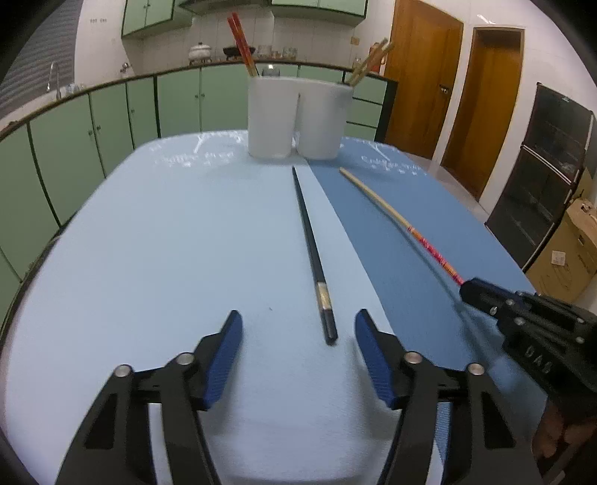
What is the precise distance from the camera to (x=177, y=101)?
149.2cm

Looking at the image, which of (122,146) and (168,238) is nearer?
(168,238)

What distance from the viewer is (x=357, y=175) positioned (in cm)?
30.3

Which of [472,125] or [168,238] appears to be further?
[472,125]

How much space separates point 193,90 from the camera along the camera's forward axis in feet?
4.748

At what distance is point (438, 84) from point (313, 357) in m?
2.962

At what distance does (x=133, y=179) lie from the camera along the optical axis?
24.8 centimetres

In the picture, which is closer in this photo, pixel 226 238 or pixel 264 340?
pixel 264 340

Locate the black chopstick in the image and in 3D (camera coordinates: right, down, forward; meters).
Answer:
(312,244), at (0.011, -0.007, 0.180)

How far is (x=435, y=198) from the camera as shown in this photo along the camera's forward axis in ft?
0.971

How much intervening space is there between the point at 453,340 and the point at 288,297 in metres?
0.126

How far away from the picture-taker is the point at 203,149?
0.326m

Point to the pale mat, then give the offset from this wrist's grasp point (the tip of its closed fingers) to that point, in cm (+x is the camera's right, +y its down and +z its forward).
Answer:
(149, 243), offset (-12.8, -4.4, 3.8)

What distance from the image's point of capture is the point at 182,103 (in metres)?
1.519

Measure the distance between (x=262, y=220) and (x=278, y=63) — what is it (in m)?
1.863

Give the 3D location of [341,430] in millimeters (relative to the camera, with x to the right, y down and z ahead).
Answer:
(22, 90, 89)

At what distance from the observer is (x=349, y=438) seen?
0.282 feet

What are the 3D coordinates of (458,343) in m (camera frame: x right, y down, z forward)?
(0.118, 0.066, 0.128)

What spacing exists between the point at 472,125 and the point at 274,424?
9.852ft
